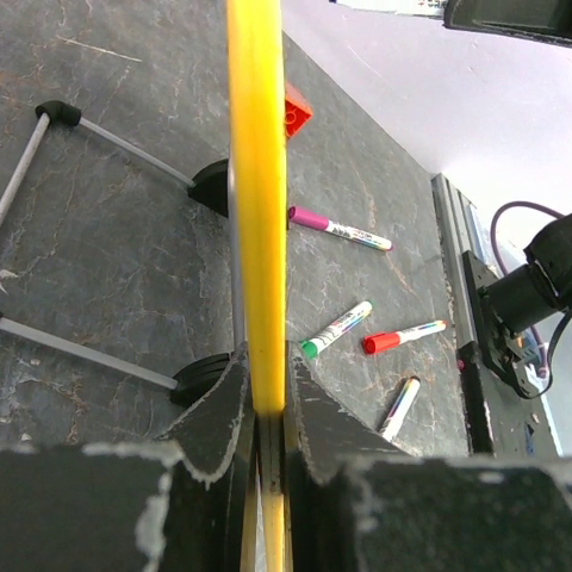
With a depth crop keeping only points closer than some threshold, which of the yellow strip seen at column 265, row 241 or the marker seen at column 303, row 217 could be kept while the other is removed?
the yellow strip
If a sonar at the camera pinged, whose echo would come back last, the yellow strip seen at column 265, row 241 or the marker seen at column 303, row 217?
the marker
